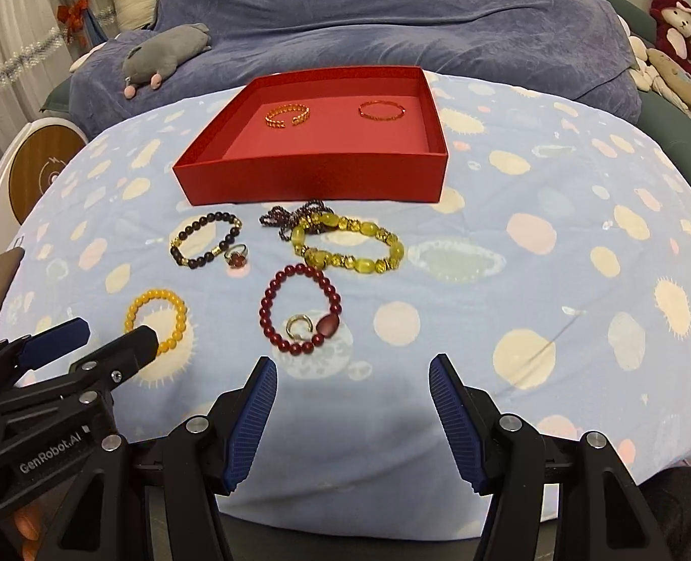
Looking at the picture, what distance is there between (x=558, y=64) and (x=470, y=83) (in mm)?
666

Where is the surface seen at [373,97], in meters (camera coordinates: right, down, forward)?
(0.038, -0.257, 0.384)

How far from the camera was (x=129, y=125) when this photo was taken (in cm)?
49.7

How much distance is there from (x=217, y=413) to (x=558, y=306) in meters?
0.219

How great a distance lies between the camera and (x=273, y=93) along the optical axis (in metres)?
0.395

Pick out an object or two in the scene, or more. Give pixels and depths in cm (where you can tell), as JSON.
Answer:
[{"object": "dark red bracelet", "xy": [301, 310]}, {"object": "red box", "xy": [311, 181], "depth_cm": 24.8}]

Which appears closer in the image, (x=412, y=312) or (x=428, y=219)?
(x=412, y=312)

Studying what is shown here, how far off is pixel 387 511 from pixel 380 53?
99.8 centimetres

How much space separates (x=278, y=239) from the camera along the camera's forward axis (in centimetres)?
24.6

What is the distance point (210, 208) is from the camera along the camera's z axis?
278 millimetres

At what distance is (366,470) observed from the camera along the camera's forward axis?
146 mm

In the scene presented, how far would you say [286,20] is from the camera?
0.944 m

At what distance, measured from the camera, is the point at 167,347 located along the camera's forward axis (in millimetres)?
196

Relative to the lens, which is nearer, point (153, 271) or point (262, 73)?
point (153, 271)

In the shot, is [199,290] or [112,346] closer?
[112,346]

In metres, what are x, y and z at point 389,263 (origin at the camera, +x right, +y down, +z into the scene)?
(0.031, -0.012, 0.219)

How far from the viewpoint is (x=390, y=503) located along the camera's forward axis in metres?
0.134

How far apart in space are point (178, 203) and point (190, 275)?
106 millimetres
